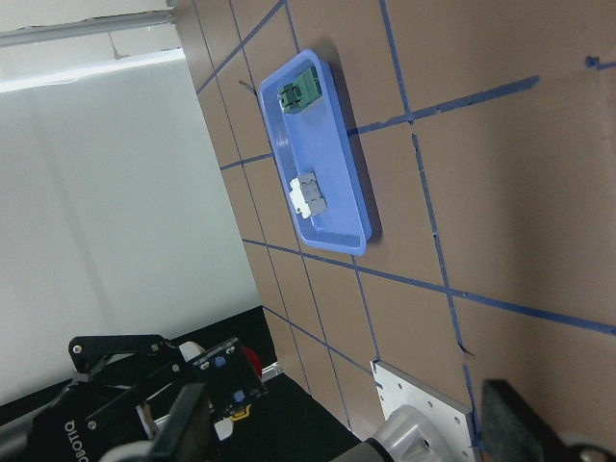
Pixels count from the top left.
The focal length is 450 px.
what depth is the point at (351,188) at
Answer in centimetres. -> 68.8 centimetres
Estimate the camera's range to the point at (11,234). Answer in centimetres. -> 205.1 centimetres
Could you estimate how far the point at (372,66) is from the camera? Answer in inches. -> 23.5 inches
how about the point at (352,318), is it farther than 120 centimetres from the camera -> no
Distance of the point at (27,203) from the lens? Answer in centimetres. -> 206.8 centimetres
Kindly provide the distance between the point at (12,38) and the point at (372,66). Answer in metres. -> 1.084 metres
